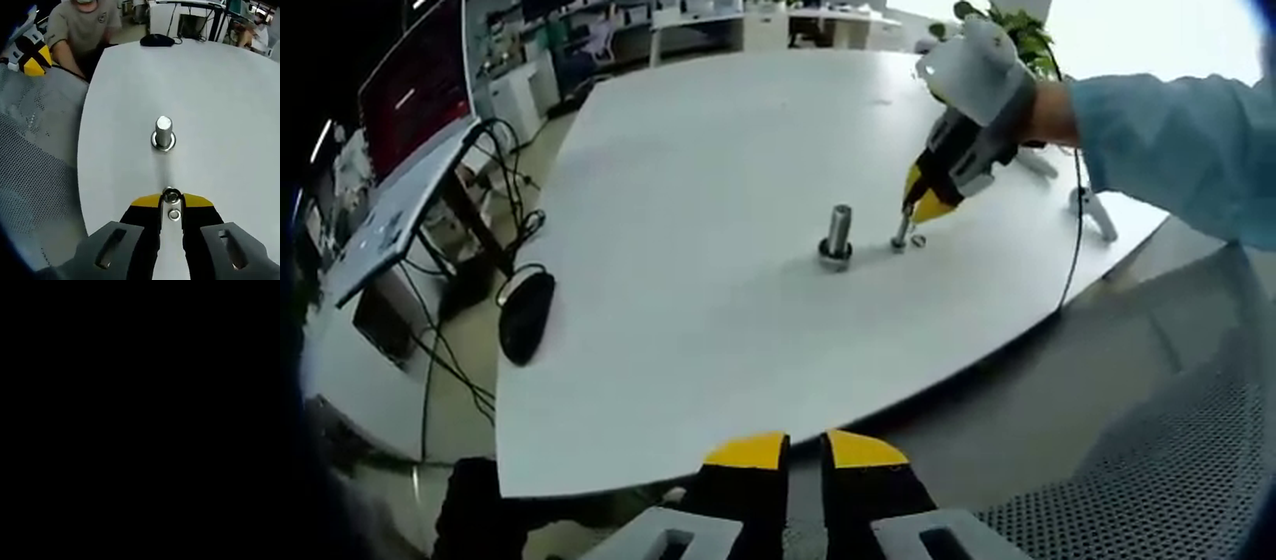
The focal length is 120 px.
1. Identify whichever of pixel [176, 110] and the steel threaded stud at [163, 133] lies farther from the camera.
pixel [176, 110]
2. what depth is the black mouse at [157, 39] at
No need to be exact.
approximately 30 cm
3. Is the white table at [234, 116] further away from the camera than pixel [64, 146]? Answer yes or no.
no
4. The white table at [234, 116] is how far from pixel [115, 188]? No need to be exact.
approximately 26 cm
